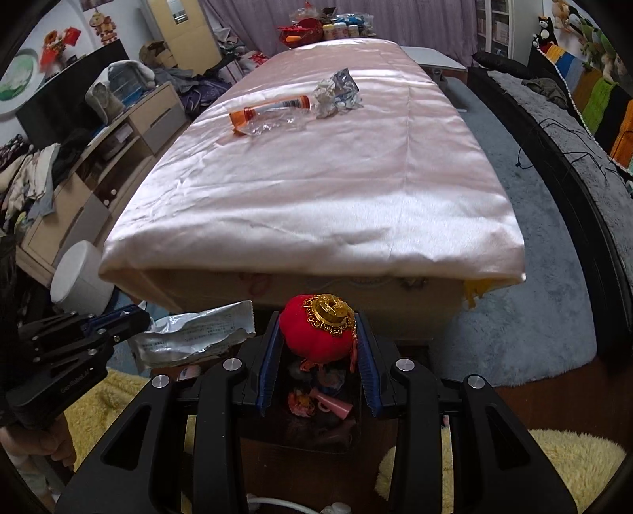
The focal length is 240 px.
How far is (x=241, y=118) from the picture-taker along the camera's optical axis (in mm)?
321

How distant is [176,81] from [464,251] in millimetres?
2179

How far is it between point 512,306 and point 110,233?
0.845 meters

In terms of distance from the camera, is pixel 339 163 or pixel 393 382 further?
pixel 339 163

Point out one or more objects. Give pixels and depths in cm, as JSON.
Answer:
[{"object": "bottle", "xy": [273, 109], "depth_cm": 30.2}, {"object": "dark bin", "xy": [313, 415], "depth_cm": 42.6}, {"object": "red ornament", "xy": [317, 336], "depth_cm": 10.0}]

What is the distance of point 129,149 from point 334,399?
1.831 meters

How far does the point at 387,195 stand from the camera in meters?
0.195

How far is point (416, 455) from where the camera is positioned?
0.132 feet

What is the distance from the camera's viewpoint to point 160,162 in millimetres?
369

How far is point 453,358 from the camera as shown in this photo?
43.4 centimetres

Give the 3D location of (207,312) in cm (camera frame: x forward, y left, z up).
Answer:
(18.5, 8.9, -4.3)

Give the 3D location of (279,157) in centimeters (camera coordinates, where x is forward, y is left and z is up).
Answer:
(26.9, 4.3, 12.2)

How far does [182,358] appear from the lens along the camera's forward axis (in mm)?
176

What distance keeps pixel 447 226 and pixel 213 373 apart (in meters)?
0.180

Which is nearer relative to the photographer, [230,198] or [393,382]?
[393,382]

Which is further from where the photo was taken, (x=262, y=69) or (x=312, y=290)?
(x=262, y=69)

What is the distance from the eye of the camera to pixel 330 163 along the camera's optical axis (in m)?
0.241

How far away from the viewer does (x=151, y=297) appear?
0.406 m
